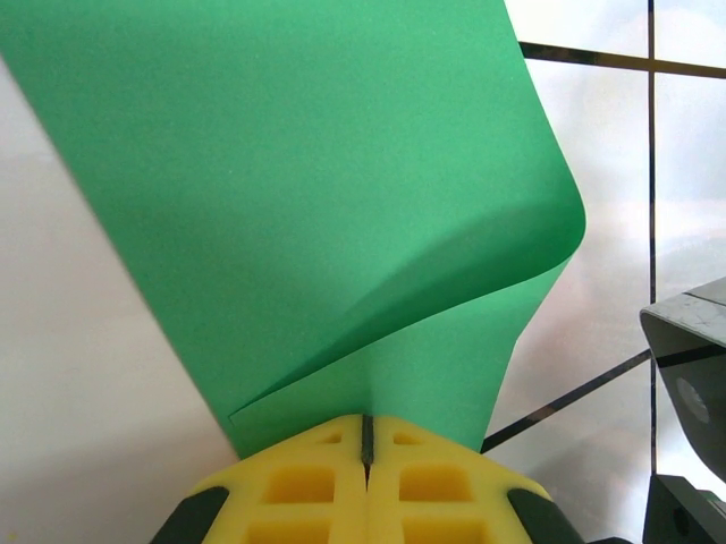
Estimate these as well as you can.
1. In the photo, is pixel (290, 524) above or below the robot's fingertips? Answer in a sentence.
Pixel (290, 524) appears below the robot's fingertips in the photo.
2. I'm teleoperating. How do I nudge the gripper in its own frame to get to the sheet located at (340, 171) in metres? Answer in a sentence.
Along the gripper's own axes, the sheet located at (340, 171) is offset from the fingertips by 0.005 m left, 0.051 m up and 0.019 m forward.
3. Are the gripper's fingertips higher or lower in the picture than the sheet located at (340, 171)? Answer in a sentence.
In the picture, the gripper's fingertips appear lower than the sheet located at (340, 171).
